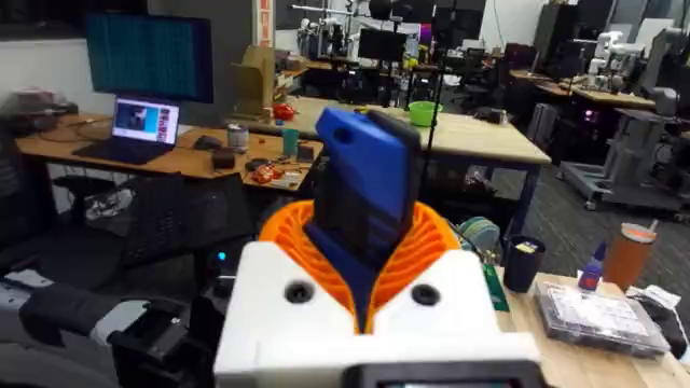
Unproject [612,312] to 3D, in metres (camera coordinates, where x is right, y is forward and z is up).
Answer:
(0.503, 0.752, -0.237)

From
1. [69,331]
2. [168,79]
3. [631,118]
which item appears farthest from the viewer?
[631,118]

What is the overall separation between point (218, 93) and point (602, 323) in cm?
220.5

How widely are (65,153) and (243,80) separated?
1050 millimetres

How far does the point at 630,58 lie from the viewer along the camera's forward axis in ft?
14.72

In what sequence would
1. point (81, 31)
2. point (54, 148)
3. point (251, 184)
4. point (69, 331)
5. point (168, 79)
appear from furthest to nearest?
point (81, 31), point (168, 79), point (54, 148), point (251, 184), point (69, 331)

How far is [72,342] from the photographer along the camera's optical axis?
39.7 cm

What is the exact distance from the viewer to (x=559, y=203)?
3.39m

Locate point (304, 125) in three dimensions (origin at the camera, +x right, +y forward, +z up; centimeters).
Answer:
(-27.2, 237.9, 37.9)

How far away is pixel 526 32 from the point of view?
5948 mm

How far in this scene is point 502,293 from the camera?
81.7 cm

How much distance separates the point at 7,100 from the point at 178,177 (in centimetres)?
150.5

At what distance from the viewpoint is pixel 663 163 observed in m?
3.79

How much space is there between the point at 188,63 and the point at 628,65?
480.7 cm

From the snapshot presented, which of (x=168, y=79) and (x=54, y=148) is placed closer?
(x=54, y=148)

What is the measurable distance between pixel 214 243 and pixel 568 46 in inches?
231.64

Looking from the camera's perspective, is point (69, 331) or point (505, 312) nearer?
point (69, 331)

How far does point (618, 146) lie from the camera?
139.45 inches

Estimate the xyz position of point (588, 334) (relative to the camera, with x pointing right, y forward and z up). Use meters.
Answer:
(0.418, 0.690, -0.257)

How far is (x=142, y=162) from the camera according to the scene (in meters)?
1.58

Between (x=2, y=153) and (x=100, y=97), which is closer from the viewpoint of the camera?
(x=2, y=153)

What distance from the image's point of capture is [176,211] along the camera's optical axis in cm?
99.0

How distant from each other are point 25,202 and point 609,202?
13.187 ft
